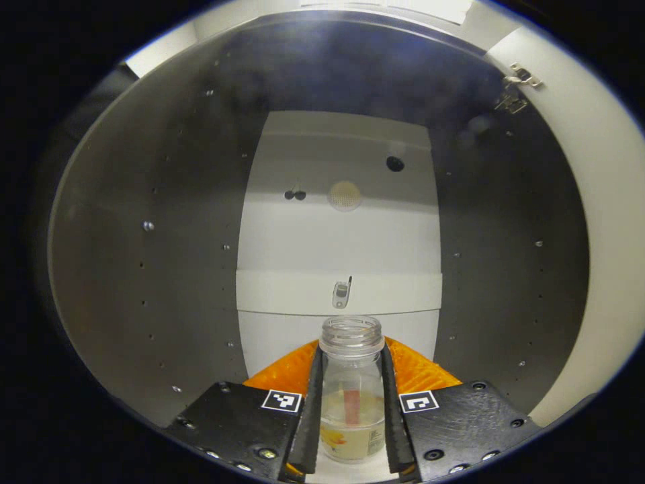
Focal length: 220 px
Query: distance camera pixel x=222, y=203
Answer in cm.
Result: Approx. 26.0 centimetres
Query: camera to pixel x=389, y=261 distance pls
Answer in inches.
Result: Approx. 12.8 inches
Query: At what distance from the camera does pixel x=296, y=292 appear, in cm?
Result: Approx. 31.7 centimetres
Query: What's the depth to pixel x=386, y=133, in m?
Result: Approx. 0.364 metres
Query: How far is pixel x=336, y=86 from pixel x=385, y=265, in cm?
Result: Approx. 36.2 centimetres
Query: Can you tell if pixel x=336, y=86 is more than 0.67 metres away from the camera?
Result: Nope
